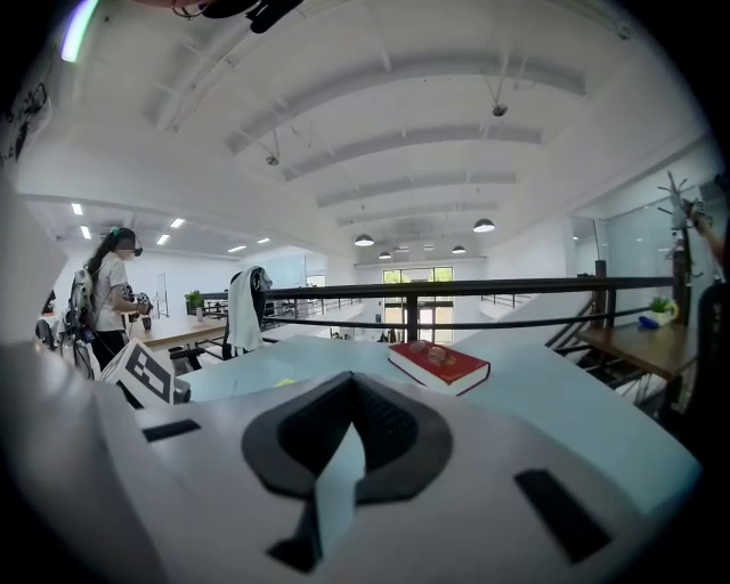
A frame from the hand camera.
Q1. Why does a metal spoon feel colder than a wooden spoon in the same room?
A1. Metal conducts heat away from the hand faster than wood does.

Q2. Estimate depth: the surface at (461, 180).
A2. approximately 3.48 m

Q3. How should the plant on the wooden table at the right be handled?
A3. Gently, keeping it upright

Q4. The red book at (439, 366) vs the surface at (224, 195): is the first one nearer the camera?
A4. yes

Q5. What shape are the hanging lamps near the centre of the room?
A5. The hanging lamps are dome-shaped.

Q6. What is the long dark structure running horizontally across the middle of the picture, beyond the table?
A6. A railing

